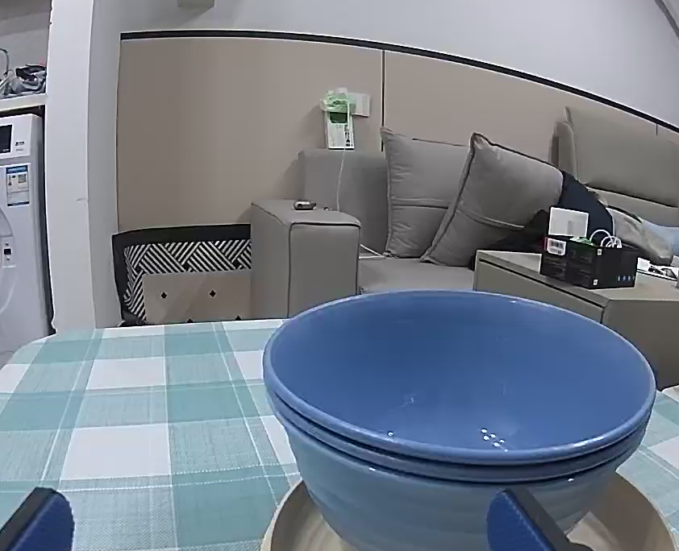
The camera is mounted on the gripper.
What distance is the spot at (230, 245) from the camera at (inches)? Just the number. 74.5
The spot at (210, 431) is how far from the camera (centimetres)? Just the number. 35.2
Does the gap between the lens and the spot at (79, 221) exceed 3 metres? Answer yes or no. No.
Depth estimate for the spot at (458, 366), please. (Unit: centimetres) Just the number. 27.1
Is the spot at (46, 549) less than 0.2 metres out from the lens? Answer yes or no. Yes.
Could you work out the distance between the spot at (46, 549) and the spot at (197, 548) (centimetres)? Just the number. 16.9
